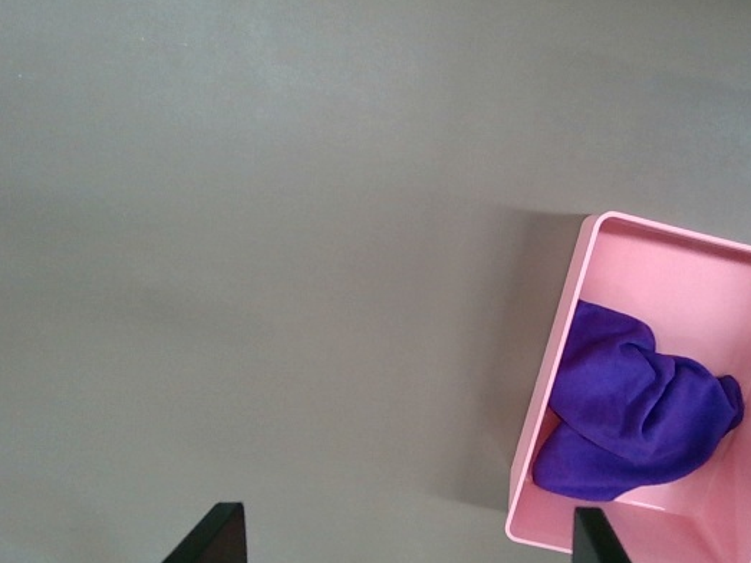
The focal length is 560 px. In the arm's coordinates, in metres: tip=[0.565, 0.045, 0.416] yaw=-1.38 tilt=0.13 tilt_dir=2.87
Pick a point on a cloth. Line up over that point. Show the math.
Cloth: pixel (644, 414)
Spot straight below the gripper: (460, 278)
Gap right in the picture ≈ 0.185 m
Gap up in the picture ≈ -0.134 m
Picture right, in the arm's axes = (cos(yaw), sin(yaw)) = (cos(-1.38), sin(-1.38)) = (0.190, -0.982)
Picture up, in the arm's axes = (-sin(yaw), cos(yaw)) = (0.982, 0.190)
Move = gap right × picture right + gap up × picture up = 0.185 × (0.190, -0.982) + (-0.134) × (0.982, 0.190) = (-0.096, -0.207) m
Target = tip + move = (0.565, 0.045) + (-0.096, -0.207) = (0.469, -0.162) m
Length of the move = √((-0.096)² + (-0.207)²) = 0.228 m
Lined up to begin with (within 0.02 m)? 0.228 ≥ 0.02, so no
